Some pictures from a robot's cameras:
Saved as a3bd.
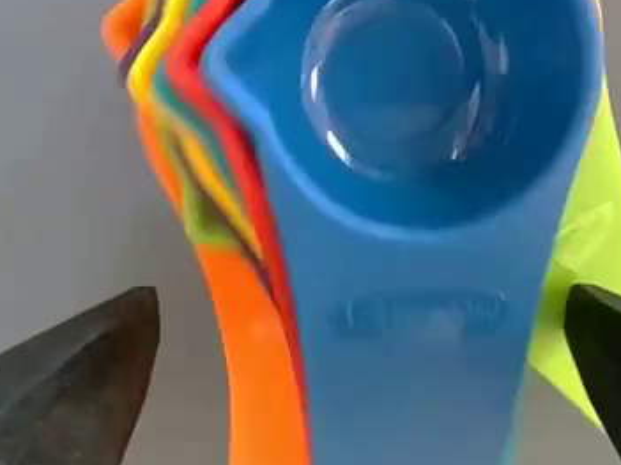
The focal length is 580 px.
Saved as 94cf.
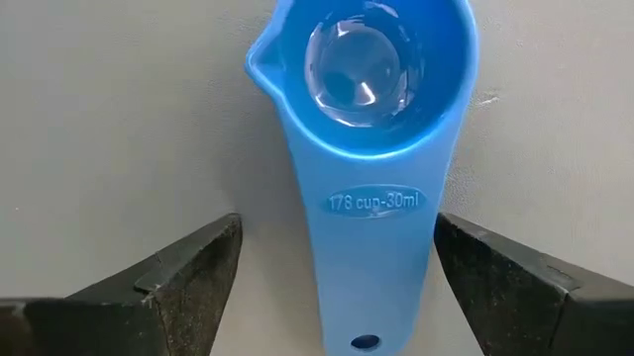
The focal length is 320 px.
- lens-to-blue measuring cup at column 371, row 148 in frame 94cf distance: 8.4 cm
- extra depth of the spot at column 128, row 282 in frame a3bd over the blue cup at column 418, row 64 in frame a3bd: 7.1 cm
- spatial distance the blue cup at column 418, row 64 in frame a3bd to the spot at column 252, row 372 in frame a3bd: 6.4 cm
